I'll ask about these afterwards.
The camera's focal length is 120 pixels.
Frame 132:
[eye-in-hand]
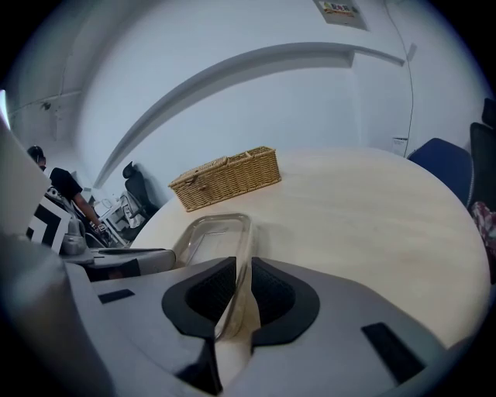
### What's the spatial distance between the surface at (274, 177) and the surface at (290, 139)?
0.819 m

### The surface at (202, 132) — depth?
0.978 m

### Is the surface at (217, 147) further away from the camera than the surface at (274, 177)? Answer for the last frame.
Yep

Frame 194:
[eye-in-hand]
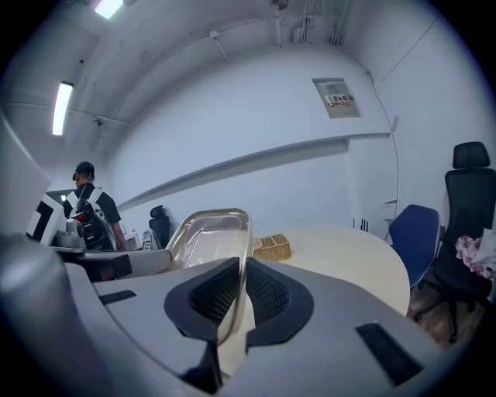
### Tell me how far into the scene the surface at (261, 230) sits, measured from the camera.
1.358 m

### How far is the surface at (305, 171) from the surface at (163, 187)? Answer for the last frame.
2.033 m

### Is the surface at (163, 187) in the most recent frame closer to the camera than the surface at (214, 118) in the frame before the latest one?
Nope

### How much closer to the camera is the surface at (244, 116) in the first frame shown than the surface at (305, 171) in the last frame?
0.321 m

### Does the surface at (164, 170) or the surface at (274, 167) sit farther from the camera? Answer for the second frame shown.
The surface at (164, 170)

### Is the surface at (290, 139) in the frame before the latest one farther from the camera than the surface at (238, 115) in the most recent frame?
Nope

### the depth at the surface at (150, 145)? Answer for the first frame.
1.080 m

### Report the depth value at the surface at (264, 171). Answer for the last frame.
1.289 m

